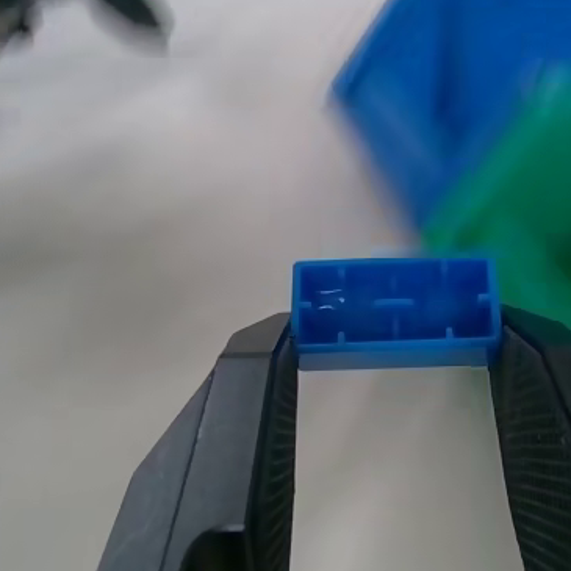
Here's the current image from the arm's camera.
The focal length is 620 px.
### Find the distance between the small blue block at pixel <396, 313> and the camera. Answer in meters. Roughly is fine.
0.10 m

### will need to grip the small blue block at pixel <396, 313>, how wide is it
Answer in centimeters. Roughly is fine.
2 cm

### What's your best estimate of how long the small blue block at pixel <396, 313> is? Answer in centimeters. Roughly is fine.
3 cm

